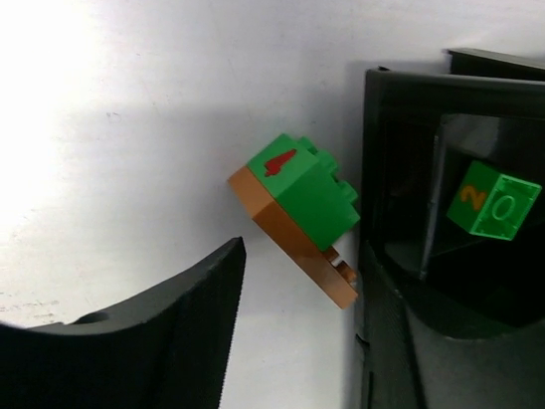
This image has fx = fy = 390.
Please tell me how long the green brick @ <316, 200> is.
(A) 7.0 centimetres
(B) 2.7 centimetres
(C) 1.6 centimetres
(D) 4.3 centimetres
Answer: (D) 4.3 centimetres
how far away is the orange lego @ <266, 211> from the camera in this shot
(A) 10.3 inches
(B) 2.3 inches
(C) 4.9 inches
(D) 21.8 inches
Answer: (C) 4.9 inches
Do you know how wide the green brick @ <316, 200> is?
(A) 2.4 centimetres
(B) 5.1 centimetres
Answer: (A) 2.4 centimetres
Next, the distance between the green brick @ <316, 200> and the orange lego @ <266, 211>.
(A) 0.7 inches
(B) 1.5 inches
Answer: (A) 0.7 inches
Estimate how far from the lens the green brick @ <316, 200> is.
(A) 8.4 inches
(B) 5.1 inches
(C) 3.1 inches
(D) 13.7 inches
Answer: (B) 5.1 inches
